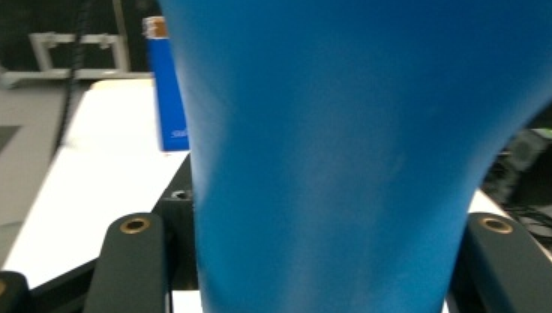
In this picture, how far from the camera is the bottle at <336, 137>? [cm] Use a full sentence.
The distance between the lens and the bottle at <336, 137> is 4.5cm.
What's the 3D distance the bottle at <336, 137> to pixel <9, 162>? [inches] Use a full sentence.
Taking depth into account, the bottle at <336, 137> and pixel <9, 162> are 70.7in apart.
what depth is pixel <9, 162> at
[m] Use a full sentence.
Along the camera's viewing axis, pixel <9, 162> is 1.391m out.
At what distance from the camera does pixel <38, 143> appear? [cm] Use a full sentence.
The distance between the lens and pixel <38, 143> is 151.7cm.
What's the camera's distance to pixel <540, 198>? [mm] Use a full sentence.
The distance between the lens and pixel <540, 198> is 1470mm.
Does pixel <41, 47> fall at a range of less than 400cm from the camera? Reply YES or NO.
YES
